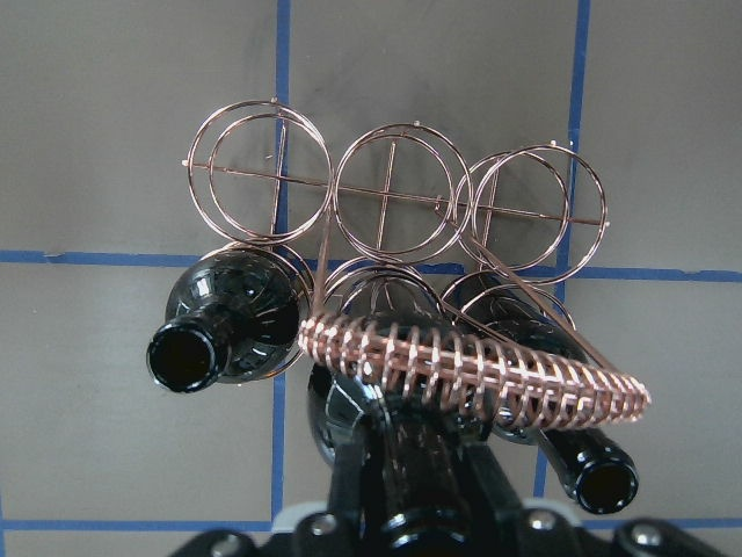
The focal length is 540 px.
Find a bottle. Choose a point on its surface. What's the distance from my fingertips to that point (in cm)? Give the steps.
Where the fingertips would meet: pixel (413, 476), depth ~ 16.0 cm
Bottle: pixel (230, 327), depth ~ 22.1 cm
Ahead = object depth - fingertip depth = 22.1 - 16.0 = 6.1 cm
Right of the fingertips ~ -7.2 cm
Down from the fingertips ~ -3.8 cm
Distance = sqrt(ahead**2 + right**2 + down**2) = sqrt(6.1**2 + (-7.2)**2 + (-3.8)**2) = 10.2 cm
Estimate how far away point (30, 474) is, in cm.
46.1
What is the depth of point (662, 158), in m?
0.448
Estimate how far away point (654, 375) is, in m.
0.481
